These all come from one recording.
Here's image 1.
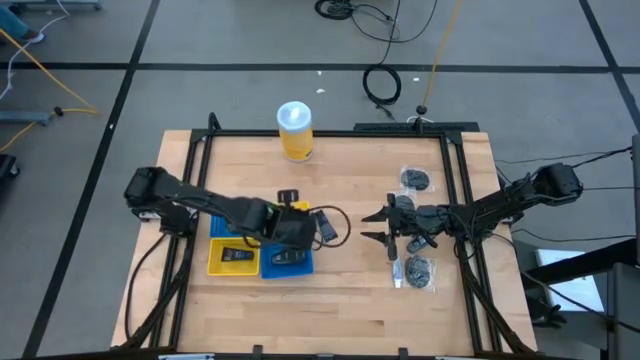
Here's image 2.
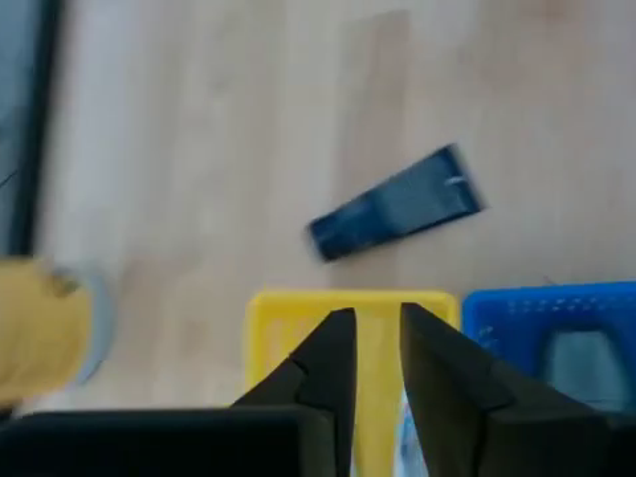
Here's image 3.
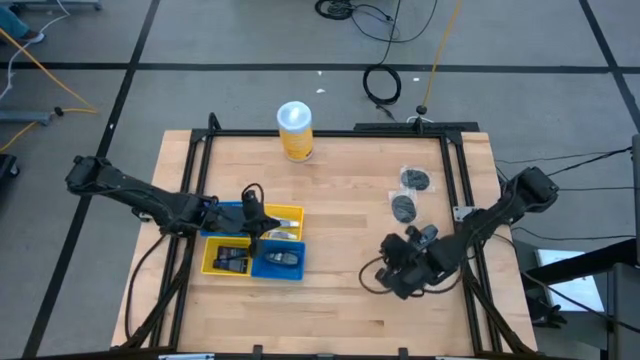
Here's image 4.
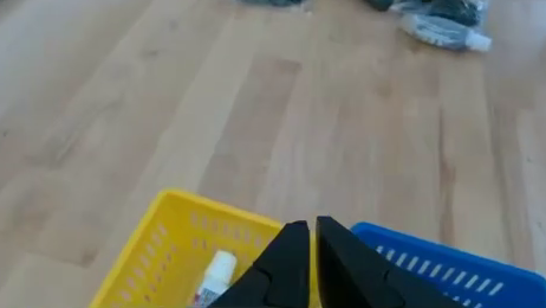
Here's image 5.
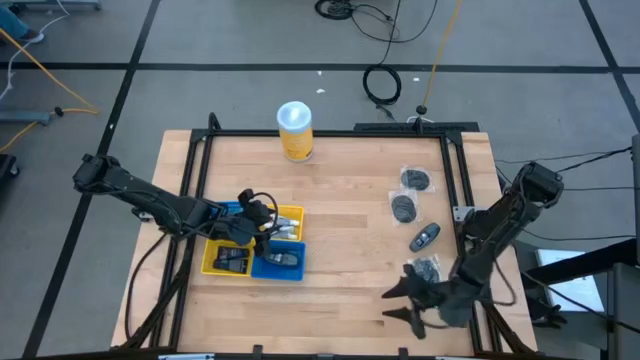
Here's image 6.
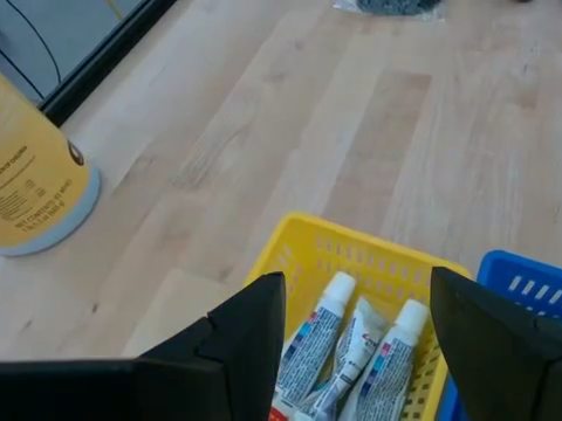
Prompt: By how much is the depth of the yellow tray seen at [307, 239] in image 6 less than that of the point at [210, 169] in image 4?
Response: 66 millimeters

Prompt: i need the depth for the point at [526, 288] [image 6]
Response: about 189 millimeters

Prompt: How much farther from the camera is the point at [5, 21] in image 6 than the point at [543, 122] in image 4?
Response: 2167 millimeters

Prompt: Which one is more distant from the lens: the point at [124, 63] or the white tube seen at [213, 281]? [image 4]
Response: the point at [124, 63]

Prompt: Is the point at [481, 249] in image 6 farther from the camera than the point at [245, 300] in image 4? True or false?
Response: true

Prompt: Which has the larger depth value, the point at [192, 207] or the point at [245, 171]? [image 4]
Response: the point at [245, 171]

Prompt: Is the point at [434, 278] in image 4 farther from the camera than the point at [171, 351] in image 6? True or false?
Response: true

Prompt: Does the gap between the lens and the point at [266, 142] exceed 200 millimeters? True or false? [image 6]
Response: true

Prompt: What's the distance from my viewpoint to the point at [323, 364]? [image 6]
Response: about 224 millimeters

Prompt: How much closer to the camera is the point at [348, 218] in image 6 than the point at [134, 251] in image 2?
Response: 70 millimeters

